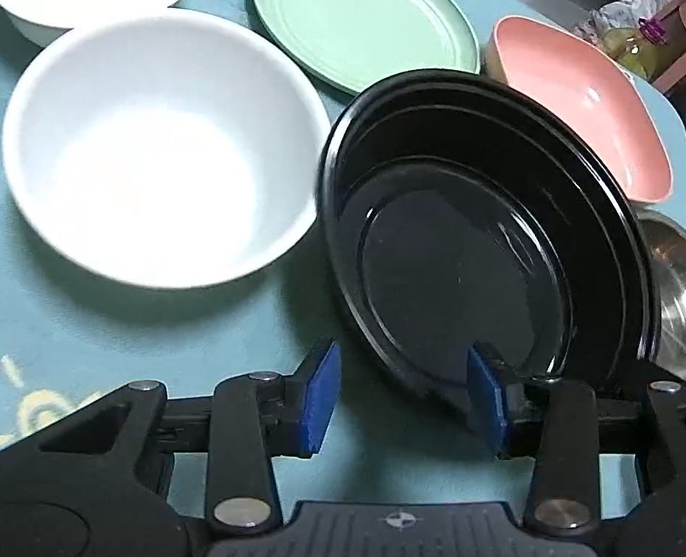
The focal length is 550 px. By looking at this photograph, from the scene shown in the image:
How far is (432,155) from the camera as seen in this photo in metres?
0.25

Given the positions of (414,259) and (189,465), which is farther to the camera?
(414,259)

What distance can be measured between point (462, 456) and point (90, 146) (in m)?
0.19

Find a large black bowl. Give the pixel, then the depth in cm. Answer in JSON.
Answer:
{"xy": [474, 227], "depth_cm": 25.5}

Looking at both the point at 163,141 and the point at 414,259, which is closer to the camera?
the point at 163,141

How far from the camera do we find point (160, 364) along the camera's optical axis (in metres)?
0.18

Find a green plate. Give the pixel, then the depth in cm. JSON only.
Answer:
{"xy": [361, 15], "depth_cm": 29.8}

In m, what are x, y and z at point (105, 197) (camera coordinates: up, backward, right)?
(0.029, -0.194, -0.091)

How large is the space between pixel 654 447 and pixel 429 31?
0.30 meters

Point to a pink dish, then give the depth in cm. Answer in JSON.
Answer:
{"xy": [576, 110], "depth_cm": 34.1}

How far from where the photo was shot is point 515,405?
0.339 ft

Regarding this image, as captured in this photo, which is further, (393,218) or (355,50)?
(355,50)

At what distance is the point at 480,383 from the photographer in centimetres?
12.3

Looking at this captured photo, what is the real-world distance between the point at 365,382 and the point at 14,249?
14.4 centimetres

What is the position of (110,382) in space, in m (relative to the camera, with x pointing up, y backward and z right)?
(-0.037, -0.176, -0.081)

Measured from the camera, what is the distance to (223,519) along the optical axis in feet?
0.21

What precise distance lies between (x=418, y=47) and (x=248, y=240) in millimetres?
180

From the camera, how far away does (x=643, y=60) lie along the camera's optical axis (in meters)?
1.04

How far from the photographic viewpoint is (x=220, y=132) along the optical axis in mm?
215

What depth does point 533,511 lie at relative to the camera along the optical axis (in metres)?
0.06
